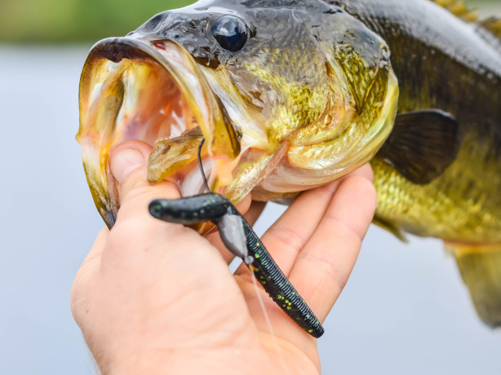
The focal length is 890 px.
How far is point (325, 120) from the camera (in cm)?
55.2
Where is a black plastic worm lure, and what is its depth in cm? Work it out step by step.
Position in the image: (240, 247)
Edges: (188, 196), (323, 328)
Size in the image = √((323 - 188)² + (328 - 196)²) = 189 px
Physical size ≈ 9.8 cm
Depth = focal length × physical size / size in the image = 890 × 9.8 / 189 = 46.1 cm
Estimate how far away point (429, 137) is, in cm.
64.2
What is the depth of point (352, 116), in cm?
56.6
